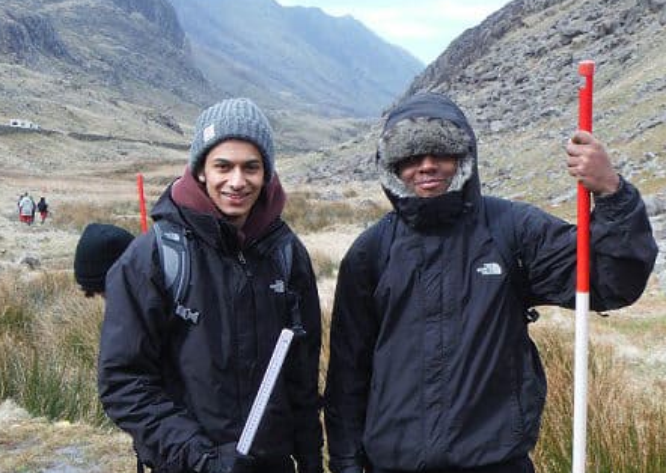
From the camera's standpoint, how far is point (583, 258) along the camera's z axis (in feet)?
6.97

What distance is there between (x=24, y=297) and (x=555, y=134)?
26.0m

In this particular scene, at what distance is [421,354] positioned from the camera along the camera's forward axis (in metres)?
2.25

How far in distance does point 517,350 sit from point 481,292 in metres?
0.20

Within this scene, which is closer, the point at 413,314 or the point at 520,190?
the point at 413,314

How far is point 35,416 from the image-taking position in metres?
5.64

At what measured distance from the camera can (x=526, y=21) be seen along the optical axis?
5349cm

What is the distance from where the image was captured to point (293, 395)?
8.24 ft

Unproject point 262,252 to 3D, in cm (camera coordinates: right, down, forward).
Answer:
(-21, 5, 242)

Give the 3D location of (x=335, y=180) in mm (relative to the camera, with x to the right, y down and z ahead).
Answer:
(132, -2980, 43284)

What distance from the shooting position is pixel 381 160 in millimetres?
2393

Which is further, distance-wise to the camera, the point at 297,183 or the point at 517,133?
the point at 297,183

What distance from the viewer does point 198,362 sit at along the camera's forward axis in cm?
229

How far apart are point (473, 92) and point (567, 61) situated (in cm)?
656

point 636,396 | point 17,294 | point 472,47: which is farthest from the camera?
point 472,47

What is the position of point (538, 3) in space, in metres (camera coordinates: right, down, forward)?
(13.91, -15.74, 55.04)

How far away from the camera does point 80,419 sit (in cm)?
562

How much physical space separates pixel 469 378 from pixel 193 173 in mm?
1006

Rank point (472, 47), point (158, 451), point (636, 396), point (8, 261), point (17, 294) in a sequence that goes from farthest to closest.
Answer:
1. point (472, 47)
2. point (8, 261)
3. point (17, 294)
4. point (636, 396)
5. point (158, 451)

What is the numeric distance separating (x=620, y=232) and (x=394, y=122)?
2.37 ft

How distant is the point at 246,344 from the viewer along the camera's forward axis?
2.32 m

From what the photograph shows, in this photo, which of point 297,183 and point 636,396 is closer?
point 636,396

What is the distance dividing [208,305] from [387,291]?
0.50 m
